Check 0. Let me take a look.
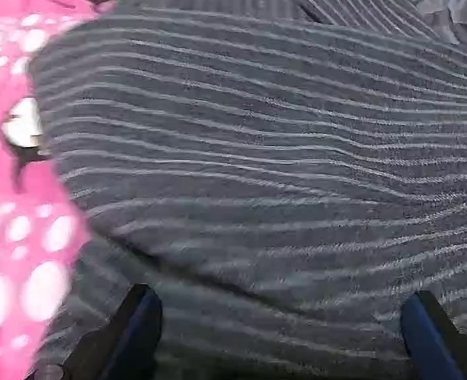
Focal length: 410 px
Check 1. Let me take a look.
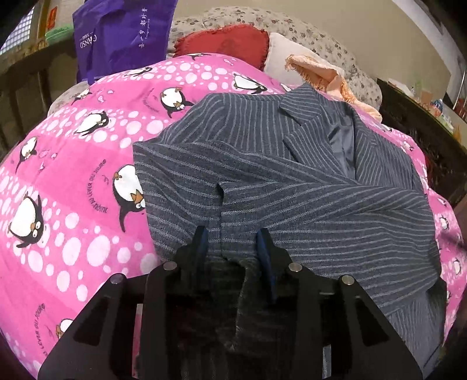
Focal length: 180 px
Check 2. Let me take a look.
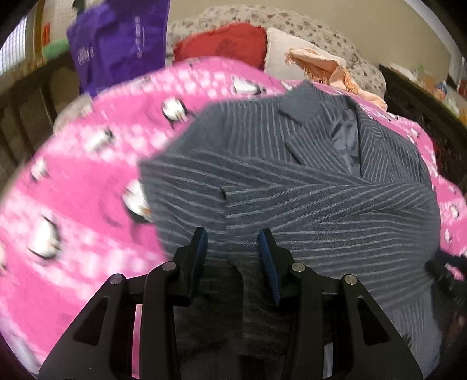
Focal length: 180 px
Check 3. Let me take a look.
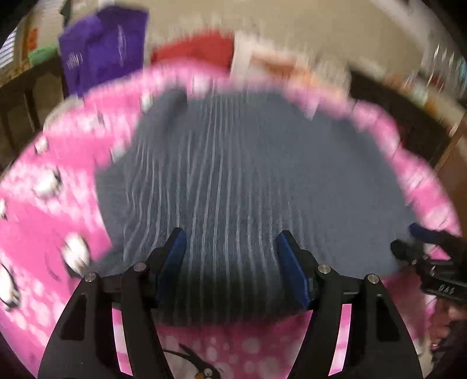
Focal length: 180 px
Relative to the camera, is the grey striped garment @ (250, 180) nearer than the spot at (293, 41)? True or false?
True.

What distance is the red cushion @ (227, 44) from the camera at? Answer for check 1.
The picture puts the red cushion @ (227, 44) at a depth of 57.0 cm.

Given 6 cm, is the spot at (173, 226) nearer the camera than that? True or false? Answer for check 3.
False.

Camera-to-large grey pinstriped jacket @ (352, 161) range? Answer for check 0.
The large grey pinstriped jacket @ (352, 161) sits 14.1 cm from the camera.

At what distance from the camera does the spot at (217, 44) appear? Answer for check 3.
As far as I can tell, the spot at (217, 44) is 65.1 cm from the camera.

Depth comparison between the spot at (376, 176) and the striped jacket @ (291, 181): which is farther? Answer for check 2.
Between the spot at (376, 176) and the striped jacket @ (291, 181), the one lying at greater depth is the spot at (376, 176).

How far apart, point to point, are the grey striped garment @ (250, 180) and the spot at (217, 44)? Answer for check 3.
The Euclidean distance from the grey striped garment @ (250, 180) to the spot at (217, 44) measures 85.8 cm.

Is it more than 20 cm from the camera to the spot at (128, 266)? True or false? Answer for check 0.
False.

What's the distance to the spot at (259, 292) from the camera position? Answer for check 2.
The distance from the camera to the spot at (259, 292) is 9.3 cm.

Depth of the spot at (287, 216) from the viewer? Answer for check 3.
The spot at (287, 216) lies at roughly 13.9 cm from the camera.

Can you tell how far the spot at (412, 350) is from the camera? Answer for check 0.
Seen from the camera, the spot at (412, 350) lies at a depth of 9.7 cm.

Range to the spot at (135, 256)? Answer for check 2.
The distance between the camera and the spot at (135, 256) comes out to 11.7 cm.

